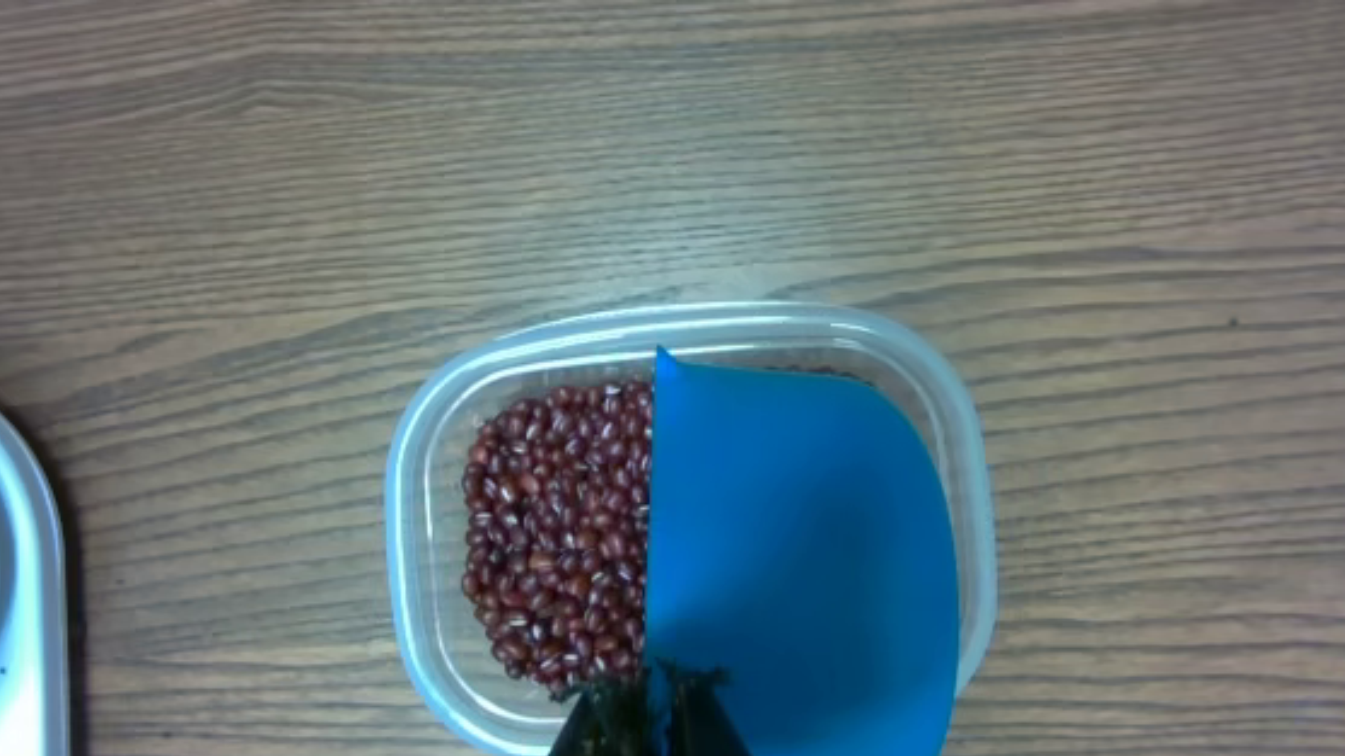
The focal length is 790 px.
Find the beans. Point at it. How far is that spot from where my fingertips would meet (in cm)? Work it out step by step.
Where the fingertips would meet: at (668, 718), depth: about 9.5 cm
Beans: at (556, 544), depth: about 22.3 cm
Ahead = object depth - fingertip depth = 22.3 - 9.5 = 12.8 cm
Right of the fingertips: about -3.2 cm
Down from the fingertips: about -0.2 cm
Distance = sqrt(ahead^2 + right^2 + down^2) = sqrt(12.8^2 + (-3.2)^2 + (-0.2)^2) = 13.2 cm
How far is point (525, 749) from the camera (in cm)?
20.5
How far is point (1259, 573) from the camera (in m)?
0.268
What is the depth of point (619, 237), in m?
0.282
